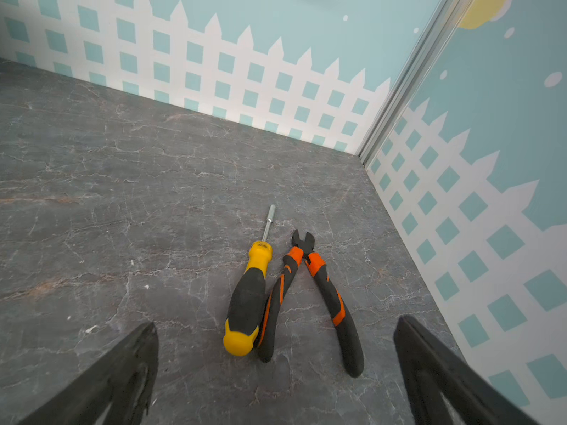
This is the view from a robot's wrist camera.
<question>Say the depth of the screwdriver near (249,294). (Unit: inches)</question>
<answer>8.5</answer>
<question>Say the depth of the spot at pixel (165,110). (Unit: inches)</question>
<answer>17.4</answer>
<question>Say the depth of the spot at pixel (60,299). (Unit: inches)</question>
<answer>7.6</answer>
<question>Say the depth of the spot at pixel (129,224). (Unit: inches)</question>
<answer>10.2</answer>
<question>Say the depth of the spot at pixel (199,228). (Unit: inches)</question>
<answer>11.3</answer>
